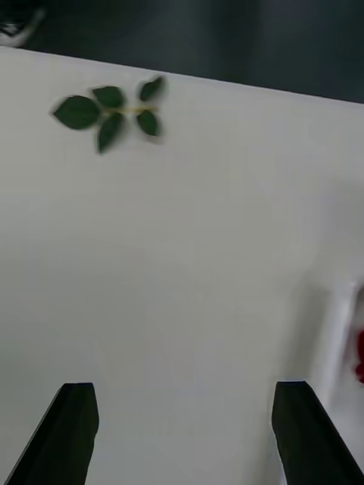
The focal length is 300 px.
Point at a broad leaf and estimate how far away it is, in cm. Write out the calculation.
Pixel: (72, 111)
Edge pixels: (66, 125), (91, 100)
Size in the image = √((91 − 66)² + (125 − 100)²) = 35 px
Actual size ≈ 4.7 cm
Depth = focal length × actual size / size in the image = 300 × 4.7 / 35 = 40.3 cm
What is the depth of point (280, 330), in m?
0.313
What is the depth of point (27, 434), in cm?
33.7
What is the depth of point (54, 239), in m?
0.370
